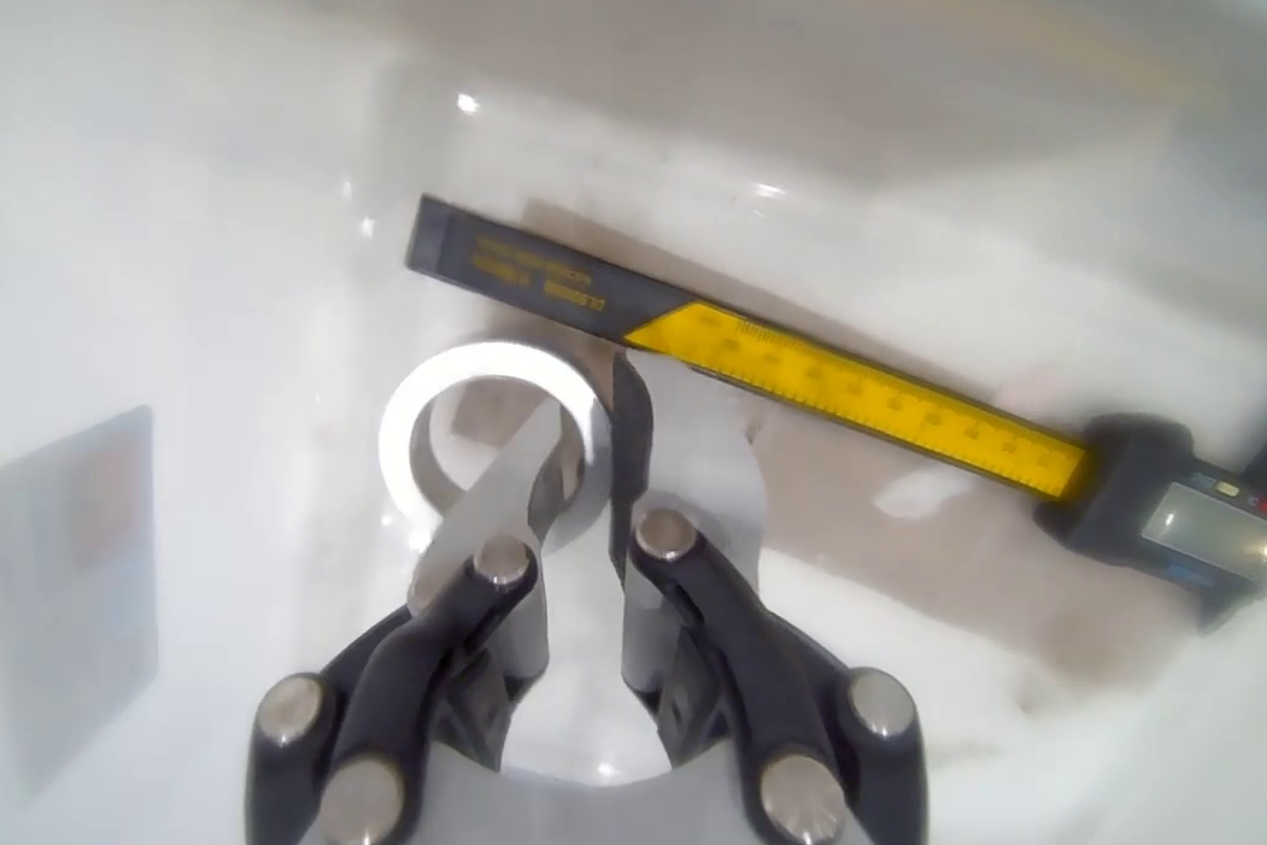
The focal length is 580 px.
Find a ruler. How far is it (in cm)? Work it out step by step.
Position in the image: (464, 248)
Opposite edges: (414, 231), (1079, 470)
Size in pixels = √((1079 − 414)² + (470 − 231)²) = 707 px
True size ≈ 16.2 cm
Depth = focal length × true size / size in pixels = 580 × 16.2 / 707 = 13.3 cm
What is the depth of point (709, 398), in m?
0.11
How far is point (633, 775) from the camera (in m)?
0.18
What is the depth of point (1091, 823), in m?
0.18
